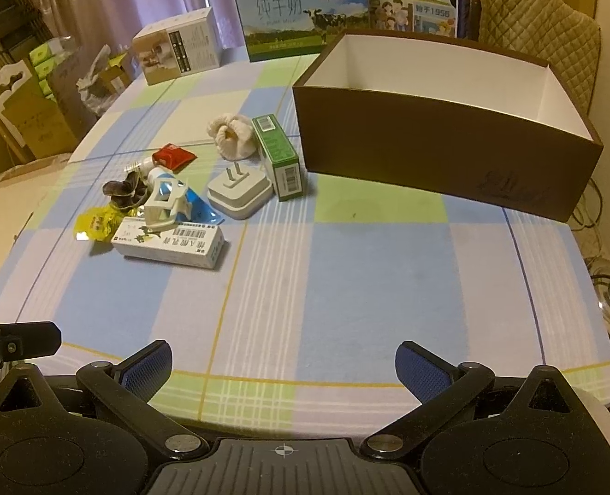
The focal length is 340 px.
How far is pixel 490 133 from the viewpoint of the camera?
299 millimetres

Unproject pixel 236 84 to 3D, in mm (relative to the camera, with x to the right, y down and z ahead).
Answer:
(-134, -334, 638)

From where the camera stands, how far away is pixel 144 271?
1.166ft

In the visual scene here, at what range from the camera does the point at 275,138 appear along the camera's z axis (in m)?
0.391

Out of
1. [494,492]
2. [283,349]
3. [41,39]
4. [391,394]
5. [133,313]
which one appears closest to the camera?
[494,492]

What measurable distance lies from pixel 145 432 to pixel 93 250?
412mm

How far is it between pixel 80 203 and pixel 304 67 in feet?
1.647

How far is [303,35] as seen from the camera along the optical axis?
2.156 feet

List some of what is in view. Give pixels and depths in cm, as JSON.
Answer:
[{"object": "white plug adapter", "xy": [239, 194], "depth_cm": 37.6}, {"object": "checked tablecloth", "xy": [331, 293], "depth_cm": 31.6}, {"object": "brown open box", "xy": [446, 146], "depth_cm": 33.1}, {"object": "white ointment box", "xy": [169, 245], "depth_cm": 33.7}, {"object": "green carton", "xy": [280, 160], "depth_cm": 36.2}]

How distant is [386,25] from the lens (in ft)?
2.176

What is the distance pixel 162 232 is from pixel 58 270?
7.20 inches

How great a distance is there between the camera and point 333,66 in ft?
1.484

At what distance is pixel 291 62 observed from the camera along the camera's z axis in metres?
0.675

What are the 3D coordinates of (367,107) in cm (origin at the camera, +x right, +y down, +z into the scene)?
(6.6, -14.4, 33.1)

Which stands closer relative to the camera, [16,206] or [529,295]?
[529,295]

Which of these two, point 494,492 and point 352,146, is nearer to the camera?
point 494,492

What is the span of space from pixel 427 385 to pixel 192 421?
22.2 cm

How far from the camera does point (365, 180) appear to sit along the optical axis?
0.410m
